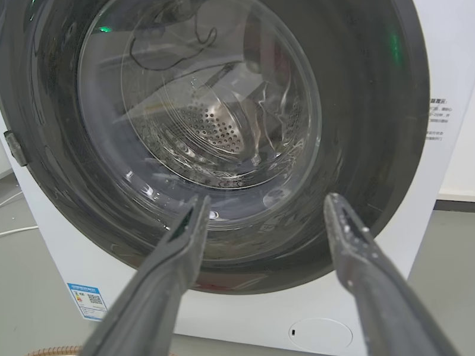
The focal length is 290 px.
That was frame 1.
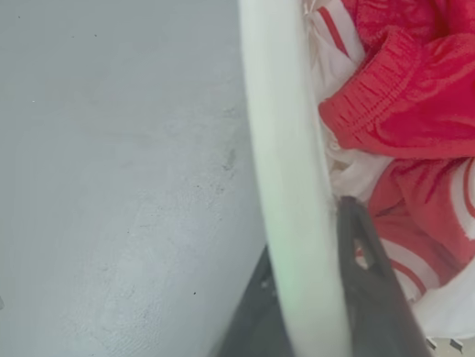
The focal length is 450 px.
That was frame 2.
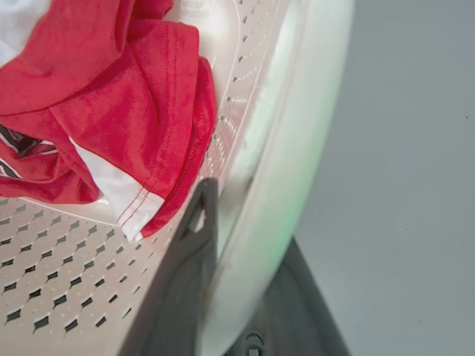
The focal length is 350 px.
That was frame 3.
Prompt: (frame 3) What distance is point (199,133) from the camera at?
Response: Measured from the camera, point (199,133) is 23.5 cm away.

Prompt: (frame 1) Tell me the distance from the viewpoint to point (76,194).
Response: The distance between the lens and point (76,194) is 42.9 cm.

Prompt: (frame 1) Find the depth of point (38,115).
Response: From the look of it, point (38,115) is 38.6 cm from the camera.

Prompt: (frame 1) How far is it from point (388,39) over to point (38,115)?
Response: Taking depth into account, point (388,39) and point (38,115) are 40.7 cm apart.

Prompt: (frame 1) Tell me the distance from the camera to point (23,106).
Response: The z-distance from the camera to point (23,106) is 38.1 cm.

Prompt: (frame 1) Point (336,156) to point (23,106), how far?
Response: The Euclidean distance from point (336,156) to point (23,106) measures 38.6 cm.

